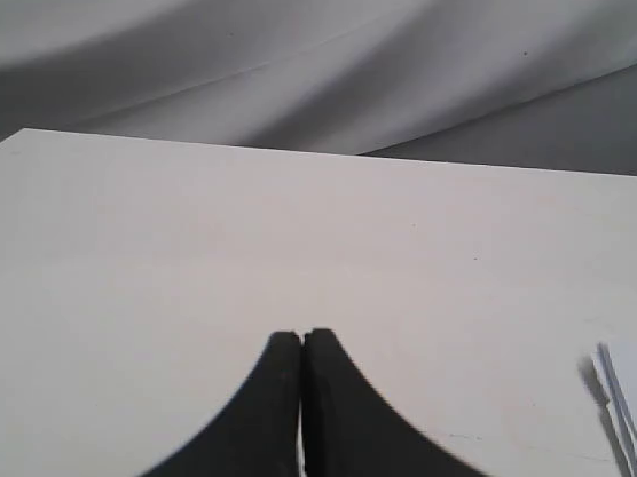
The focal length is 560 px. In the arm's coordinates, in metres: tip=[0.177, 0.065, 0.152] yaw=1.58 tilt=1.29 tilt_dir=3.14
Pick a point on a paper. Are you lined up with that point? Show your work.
Paper: pixel (634, 419)
Going straight down, the gripper lands: below the image
Gap right in the image: about 0.201 m
Gap up in the image: about 0.128 m
Image right, in the arm's axes = (cos(yaw), sin(yaw)) = (cos(1.58), sin(1.58)) = (-0.009, 1.000)
Image up, in the arm's axes = (-sin(yaw), cos(yaw)) = (-1.000, -0.009)
Move = gap right * image right + gap up * image up = 0.201 * (-0.009, 1.000) + 0.128 * (-1.000, -0.009) = (-0.130, 0.200) m
Target = tip + move = (0.177, 0.065) + (-0.130, 0.200) = (0.047, 0.265) m
Length of the move = sqrt((-0.130)^2 + 0.200^2) = 0.239 m
Lined up (within 0.02 m)? 0.239 >= 0.02, so no
